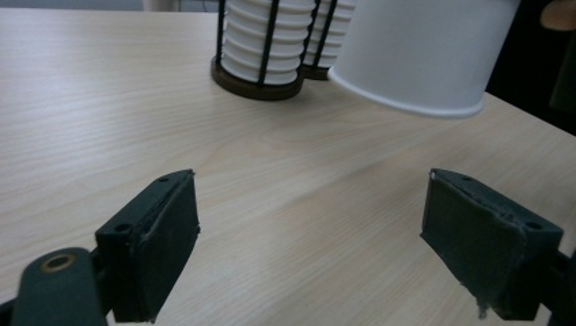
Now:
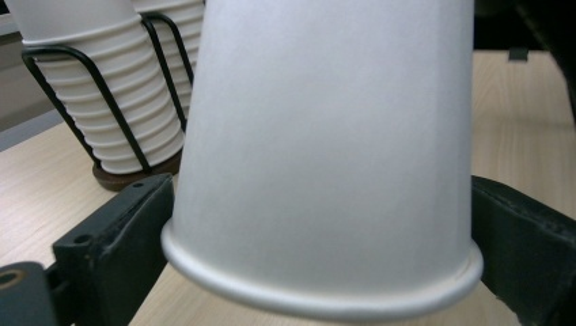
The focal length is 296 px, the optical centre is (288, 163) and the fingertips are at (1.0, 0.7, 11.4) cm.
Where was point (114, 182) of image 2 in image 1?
[228, 80]
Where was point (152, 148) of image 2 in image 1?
[275, 69]
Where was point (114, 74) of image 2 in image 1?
out of view
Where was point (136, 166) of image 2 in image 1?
[254, 77]
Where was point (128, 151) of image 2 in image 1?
[256, 61]
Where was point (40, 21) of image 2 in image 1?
out of view
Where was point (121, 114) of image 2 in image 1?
[273, 28]
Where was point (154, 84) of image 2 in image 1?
[305, 18]
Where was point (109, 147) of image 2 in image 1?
[243, 50]
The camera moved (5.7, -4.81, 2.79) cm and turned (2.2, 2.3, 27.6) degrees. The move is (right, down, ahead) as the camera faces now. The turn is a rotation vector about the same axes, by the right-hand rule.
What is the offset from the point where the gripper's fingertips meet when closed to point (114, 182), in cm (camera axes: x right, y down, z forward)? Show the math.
In image 1: (228, 80)
Lens distortion: small
With the camera's turn undone = (228, 80) rotated by (-2.2, -2.3, -27.6) degrees = (187, 131)
Parallax in x = 187 − 114 = 73 px
Pixels from centre = 187 − 288 = -101 px
Depth = (focal length × move right − pixels from centre × move ahead) ÷ parallax = (296 × 5.7 − (-101) × 2.79) ÷ 73 = (1687.2 − (-281.79)) ÷ 73 = 1968.99 ÷ 73 = 27.0 cm
Right of the camera = (x − centre x) × depth ÷ focal length = (114 − 288) × 27.0 ÷ 296 = -15.9 cm
Down from the camera = (y − centre y) × depth ÷ focal length = (182 − 163) × 27.0 ÷ 296 = 1.7 cm
Offset = (right, down, depth) − fingertips = (-15.9, 1.7, 27.0) − (1.0, 0.7, 11.4) = (-16.9, 1.0, 15.6) cm
Between the fingers? no
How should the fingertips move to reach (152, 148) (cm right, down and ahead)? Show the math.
In image 1: (275, 69)
Lens distortion: small
With the camera's turn undone = (275, 69) rotated by (-2.2, -2.3, -27.6) degrees = (224, 100)
Parallax in x = 224 − 152 = 72 px
Pixels from centre = 224 − 288 = -64 px
Depth = (focal length × move right − pixels from centre × move ahead) ÷ parallax = (296 × 5.7 − (-64) × 2.79) ÷ 72 = (1687.2 − (-178.56)) ÷ 72 = 1865.76 ÷ 72 = 25.9 cm
Right of the camera = (x − centre x) × depth ÷ focal length = (152 − 288) × 25.9 ÷ 296 = -11.9 cm
Down from the camera = (y − centre y) × depth ÷ focal length = (148 − 163) × 25.9 ÷ 296 = -1.3 cm
Offset = (right, down, depth) − fingertips = (-11.9, -1.3, 25.9) − (1.0, 0.7, 11.4) = (-12.9, -2.0, 14.5) cm
Between the fingers? no
